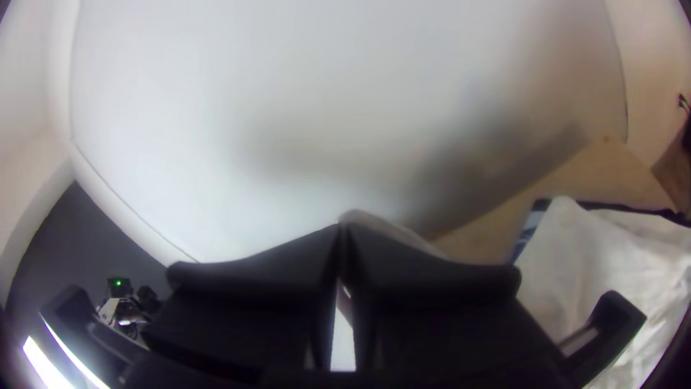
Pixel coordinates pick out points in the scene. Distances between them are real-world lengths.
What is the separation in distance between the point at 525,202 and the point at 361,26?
40.2 cm

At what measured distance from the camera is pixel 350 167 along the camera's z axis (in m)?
0.57

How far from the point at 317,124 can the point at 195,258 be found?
3.611ft

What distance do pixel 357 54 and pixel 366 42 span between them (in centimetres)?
2.7

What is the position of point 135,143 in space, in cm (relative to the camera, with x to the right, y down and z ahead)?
(-73.5, -7.5, 62.8)

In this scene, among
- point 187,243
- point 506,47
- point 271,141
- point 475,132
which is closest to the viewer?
point 506,47

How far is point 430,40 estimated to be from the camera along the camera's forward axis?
380mm

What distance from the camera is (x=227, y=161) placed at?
60.5 centimetres

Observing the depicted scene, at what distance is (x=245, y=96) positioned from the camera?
1.598 feet

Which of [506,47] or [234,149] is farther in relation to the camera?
[234,149]

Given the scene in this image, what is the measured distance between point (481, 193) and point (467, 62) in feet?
1.11

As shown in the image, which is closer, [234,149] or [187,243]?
[234,149]

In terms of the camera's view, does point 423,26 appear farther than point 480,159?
No

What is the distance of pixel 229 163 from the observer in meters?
0.61

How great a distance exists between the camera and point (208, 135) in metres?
0.56

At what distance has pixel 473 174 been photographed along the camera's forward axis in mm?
536

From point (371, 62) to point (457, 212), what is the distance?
448mm

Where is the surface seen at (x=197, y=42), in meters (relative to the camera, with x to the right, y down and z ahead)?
(-0.322, -0.267, 0.417)

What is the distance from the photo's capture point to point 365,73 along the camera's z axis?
433 millimetres

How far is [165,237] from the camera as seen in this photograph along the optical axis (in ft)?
3.30

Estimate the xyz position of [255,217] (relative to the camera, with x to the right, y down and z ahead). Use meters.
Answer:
(-0.285, 0.166, 0.735)

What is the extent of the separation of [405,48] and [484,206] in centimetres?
46.1

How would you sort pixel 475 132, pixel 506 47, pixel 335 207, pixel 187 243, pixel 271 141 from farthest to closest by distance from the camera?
pixel 187 243 > pixel 335 207 > pixel 271 141 > pixel 475 132 > pixel 506 47
